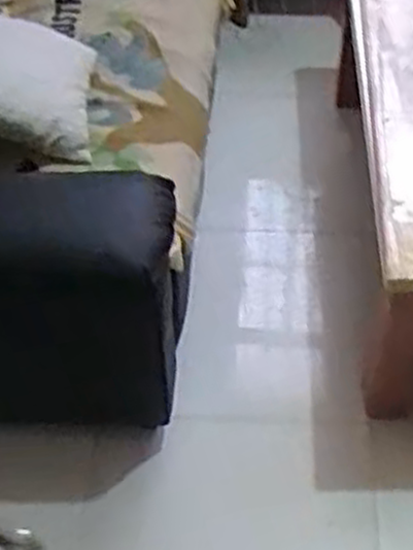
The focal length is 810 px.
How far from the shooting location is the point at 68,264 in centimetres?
143.1

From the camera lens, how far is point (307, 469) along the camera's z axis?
1.684 m

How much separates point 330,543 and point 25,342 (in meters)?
0.732

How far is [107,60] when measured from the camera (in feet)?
5.580

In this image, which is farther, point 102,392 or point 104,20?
point 104,20

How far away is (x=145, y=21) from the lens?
1969 millimetres

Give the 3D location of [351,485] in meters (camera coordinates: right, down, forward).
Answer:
(0.306, 0.442, 1.653)

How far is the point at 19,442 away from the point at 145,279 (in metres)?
0.470

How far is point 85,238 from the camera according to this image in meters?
1.413

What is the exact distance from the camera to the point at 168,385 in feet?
5.272

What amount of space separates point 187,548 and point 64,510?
267mm

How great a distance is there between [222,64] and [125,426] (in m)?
1.278

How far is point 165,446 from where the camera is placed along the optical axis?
66.17 inches

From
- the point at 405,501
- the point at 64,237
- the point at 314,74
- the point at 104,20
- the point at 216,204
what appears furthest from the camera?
the point at 314,74

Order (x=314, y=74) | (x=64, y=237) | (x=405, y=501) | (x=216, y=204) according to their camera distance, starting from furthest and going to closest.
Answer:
(x=314, y=74) → (x=216, y=204) → (x=405, y=501) → (x=64, y=237)

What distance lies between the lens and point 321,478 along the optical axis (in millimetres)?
1669

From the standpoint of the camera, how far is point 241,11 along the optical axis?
2.500 meters

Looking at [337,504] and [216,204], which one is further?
[216,204]

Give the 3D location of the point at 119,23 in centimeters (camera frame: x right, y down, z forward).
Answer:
(-18.2, -53.3, 187.5)

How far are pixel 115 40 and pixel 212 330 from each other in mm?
680

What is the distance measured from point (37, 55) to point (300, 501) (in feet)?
3.324

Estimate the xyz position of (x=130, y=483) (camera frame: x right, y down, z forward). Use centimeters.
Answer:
(-16.1, 43.5, 166.5)

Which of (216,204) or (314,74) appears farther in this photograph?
(314,74)
